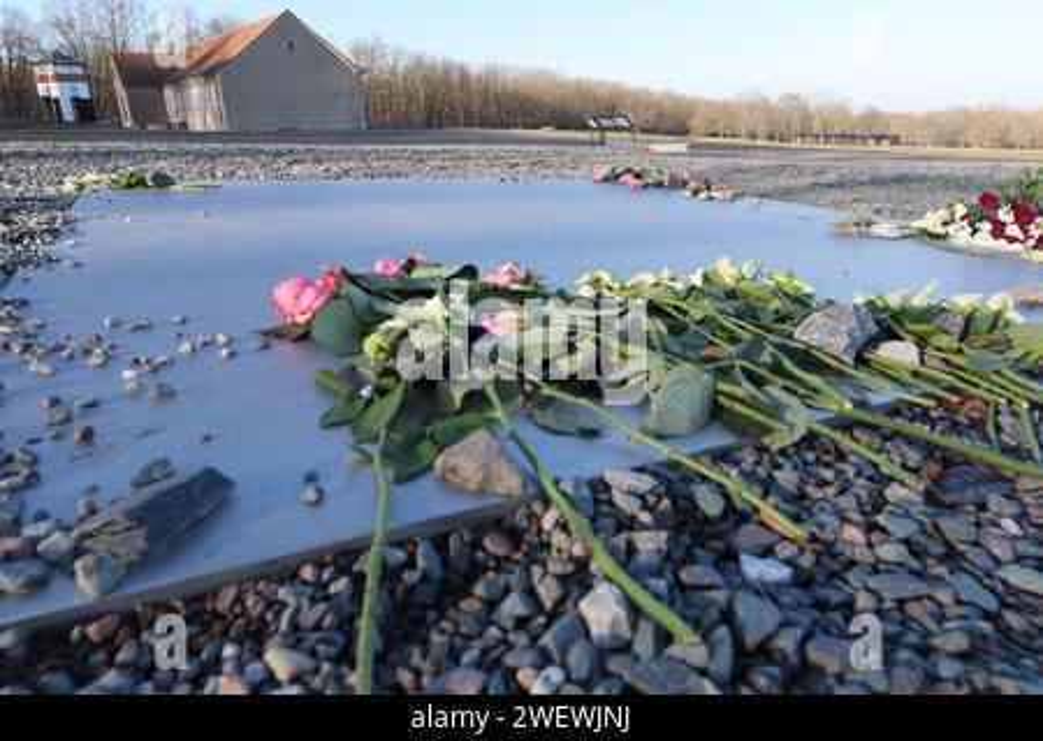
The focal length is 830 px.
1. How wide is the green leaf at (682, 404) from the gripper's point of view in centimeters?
4.8
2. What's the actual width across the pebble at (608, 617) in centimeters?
2.7
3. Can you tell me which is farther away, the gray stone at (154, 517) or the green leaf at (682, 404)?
green leaf
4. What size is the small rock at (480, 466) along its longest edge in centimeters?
6.3
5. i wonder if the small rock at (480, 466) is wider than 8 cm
No
